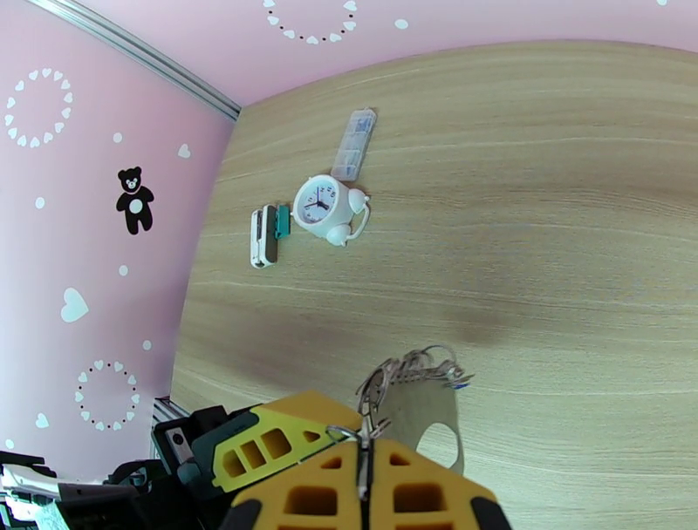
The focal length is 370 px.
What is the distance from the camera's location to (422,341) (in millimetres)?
429

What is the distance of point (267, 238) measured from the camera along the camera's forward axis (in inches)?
22.90

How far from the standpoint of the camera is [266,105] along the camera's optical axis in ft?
2.444

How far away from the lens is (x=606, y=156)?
35.3 cm

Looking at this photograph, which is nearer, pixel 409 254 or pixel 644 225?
pixel 644 225

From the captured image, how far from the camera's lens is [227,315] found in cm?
62.6

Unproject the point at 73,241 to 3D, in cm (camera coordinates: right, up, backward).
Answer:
(-58.7, 6.6, -55.6)

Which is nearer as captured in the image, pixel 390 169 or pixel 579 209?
pixel 579 209

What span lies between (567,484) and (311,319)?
1.329ft

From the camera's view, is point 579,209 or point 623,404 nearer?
point 623,404

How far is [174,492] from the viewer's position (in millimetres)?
134

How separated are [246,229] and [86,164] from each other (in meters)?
0.400

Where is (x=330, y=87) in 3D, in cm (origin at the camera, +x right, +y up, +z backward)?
(-6.3, 36.3, -64.5)

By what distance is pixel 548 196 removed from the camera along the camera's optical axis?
38.7 centimetres

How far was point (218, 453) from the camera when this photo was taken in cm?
12.4

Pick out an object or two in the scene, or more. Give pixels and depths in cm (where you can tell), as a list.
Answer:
- white clock (319,201): 53.0 cm
- white-and-green block (265,234): 58.2 cm
- clear case (353,142)

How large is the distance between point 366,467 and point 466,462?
0.352 m

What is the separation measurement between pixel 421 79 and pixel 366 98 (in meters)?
0.104
